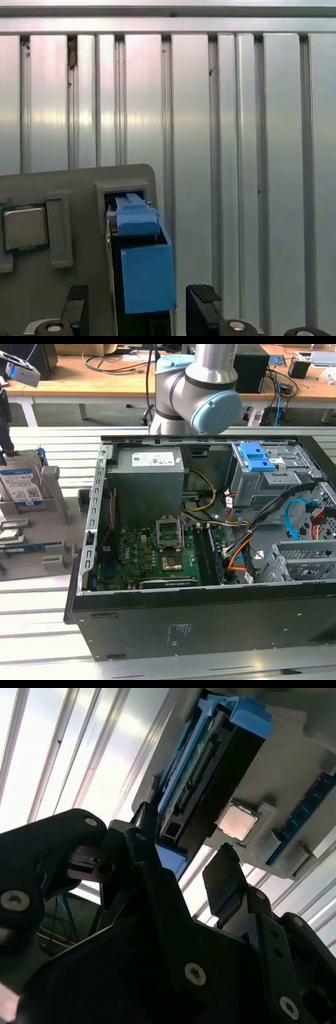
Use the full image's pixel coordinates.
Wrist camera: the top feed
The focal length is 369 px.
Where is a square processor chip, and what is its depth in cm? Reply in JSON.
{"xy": [24, 227], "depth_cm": 28.6}
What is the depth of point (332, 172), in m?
0.313
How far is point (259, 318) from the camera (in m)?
0.309
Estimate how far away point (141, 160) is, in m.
0.308
